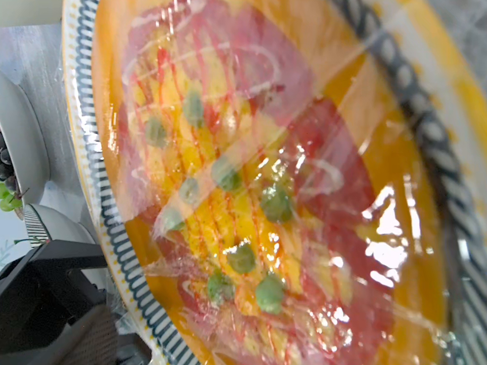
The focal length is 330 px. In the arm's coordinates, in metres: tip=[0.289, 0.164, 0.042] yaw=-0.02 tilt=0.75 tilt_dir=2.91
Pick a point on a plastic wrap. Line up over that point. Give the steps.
Plastic wrap: pixel (279, 114)
Going straight down, the gripper lands at: (301, 303)
Error right in the picture: about -0.010 m
Error up in the picture: about 0.055 m
Picture right, in the arm's axes = (cos(yaw), sin(yaw)) = (cos(-0.02), sin(-0.02)) = (1.000, -0.020)
Picture up, in the arm's axes = (-sin(yaw), cos(yaw)) = (0.020, 1.000)
Move = error right * picture right + error up * picture up = -0.010 * (1.000, -0.020) + 0.055 * (0.020, 1.000) = (-0.009, 0.055) m
Target = tip + move = (0.289, 0.164) + (-0.009, 0.055) = (0.280, 0.219) m
Distance to move = sqrt((-0.009)^2 + 0.055^2) = 0.056 m
Lined up already (within 0.02 m)? 0.056 >= 0.02, so no
